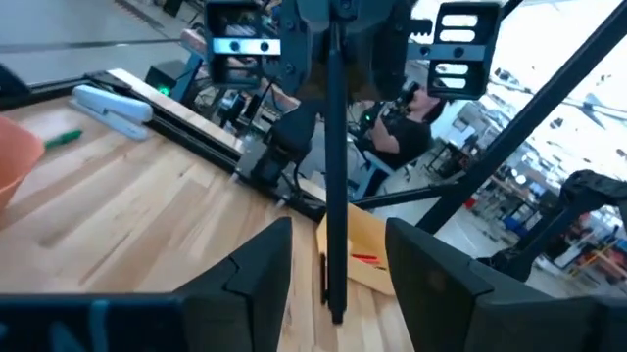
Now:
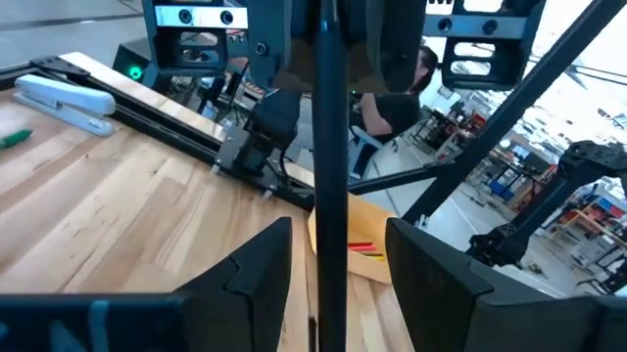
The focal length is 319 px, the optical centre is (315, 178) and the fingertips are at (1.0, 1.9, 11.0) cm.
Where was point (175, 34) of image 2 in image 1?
[225, 59]
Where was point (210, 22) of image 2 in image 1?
[252, 50]
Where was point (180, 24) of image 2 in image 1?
[231, 52]
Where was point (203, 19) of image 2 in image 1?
[247, 47]
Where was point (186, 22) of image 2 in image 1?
[235, 50]
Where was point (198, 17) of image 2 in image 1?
[244, 46]
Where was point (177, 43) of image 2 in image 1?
[226, 65]
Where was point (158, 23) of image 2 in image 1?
[214, 51]
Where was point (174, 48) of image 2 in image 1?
[223, 69]
